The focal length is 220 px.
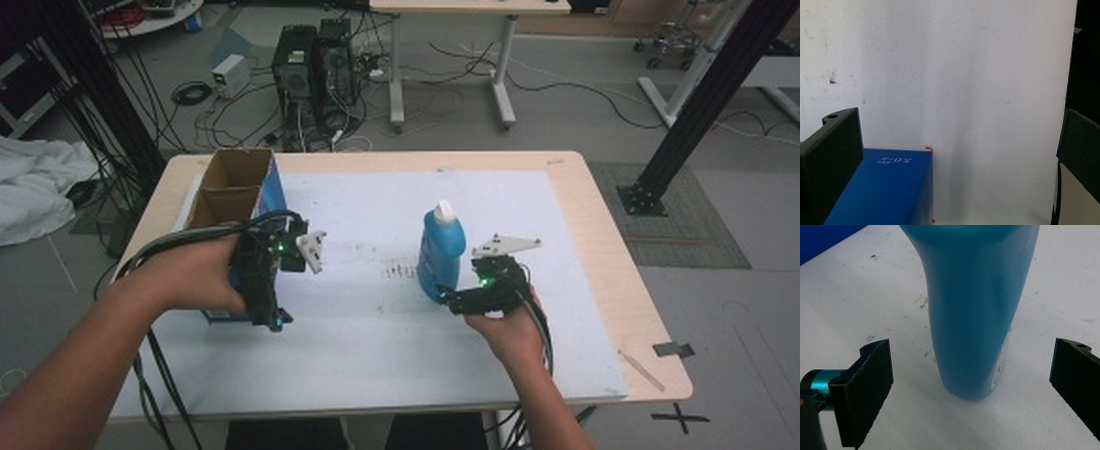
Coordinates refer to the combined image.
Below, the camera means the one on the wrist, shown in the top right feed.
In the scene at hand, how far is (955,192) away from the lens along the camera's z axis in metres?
0.27

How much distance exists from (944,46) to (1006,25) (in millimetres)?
66

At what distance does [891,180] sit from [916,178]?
0.071 feet

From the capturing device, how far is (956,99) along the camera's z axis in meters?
0.25

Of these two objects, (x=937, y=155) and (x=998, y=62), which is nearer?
(x=998, y=62)

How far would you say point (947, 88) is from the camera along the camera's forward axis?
0.803 ft

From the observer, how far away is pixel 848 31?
0.24 m

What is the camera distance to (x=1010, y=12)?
0.23 meters

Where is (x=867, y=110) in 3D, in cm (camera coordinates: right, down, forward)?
(-9.6, -0.3, 25.4)

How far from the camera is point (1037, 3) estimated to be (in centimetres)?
22.3

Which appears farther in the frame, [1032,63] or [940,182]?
[940,182]

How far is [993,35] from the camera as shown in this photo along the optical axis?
0.759 ft

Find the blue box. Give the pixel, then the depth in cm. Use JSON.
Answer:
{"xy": [887, 193], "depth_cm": 17.5}

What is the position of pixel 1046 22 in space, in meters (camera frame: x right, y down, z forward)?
(0.096, -0.091, 0.227)

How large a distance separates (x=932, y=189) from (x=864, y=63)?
166mm

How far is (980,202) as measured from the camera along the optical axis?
273 mm

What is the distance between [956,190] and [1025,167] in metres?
0.09
